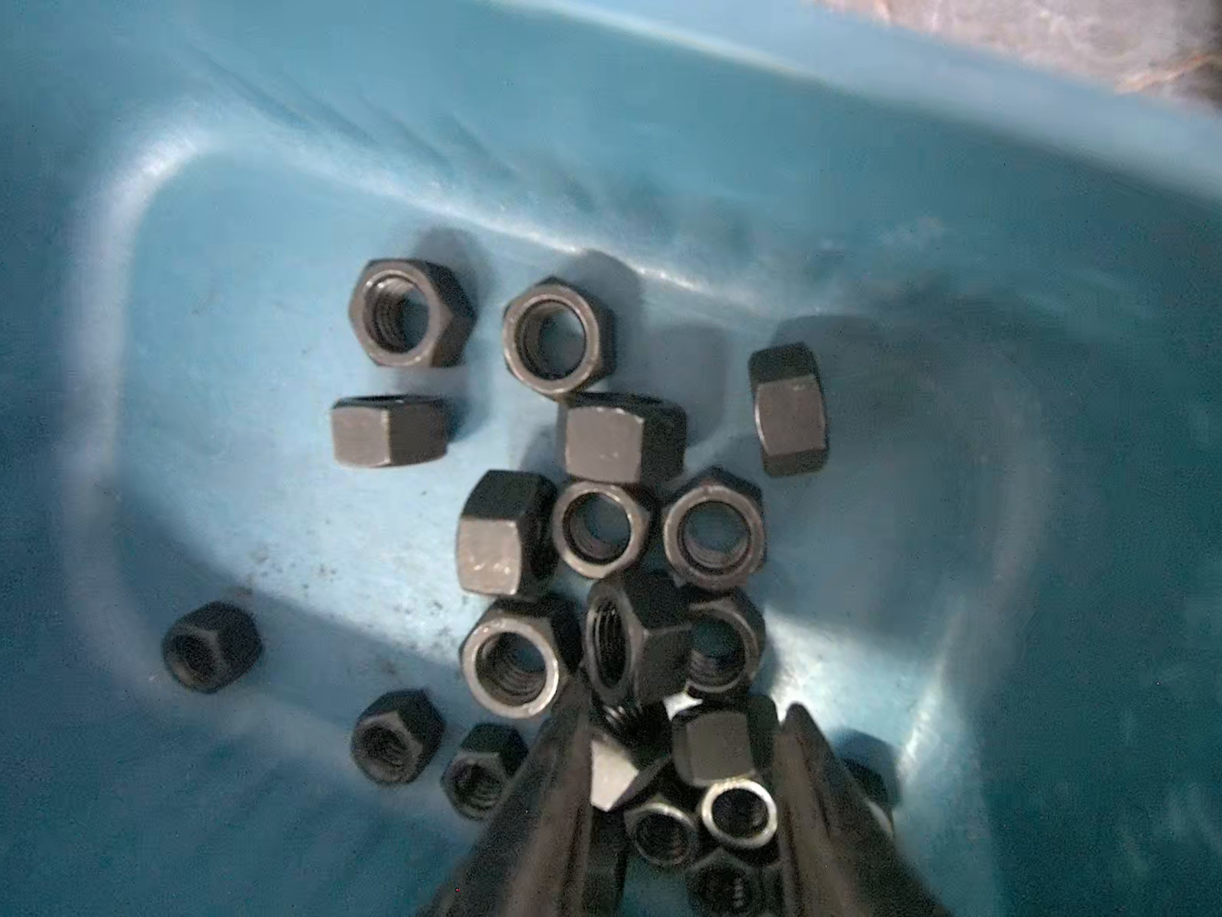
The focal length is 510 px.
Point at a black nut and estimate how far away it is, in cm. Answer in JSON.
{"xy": [401, 727], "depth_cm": 12.2}
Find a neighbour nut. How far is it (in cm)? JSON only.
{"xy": [411, 316], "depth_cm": 11.2}
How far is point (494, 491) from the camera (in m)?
0.10
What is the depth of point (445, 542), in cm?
11.9
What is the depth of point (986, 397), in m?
0.10
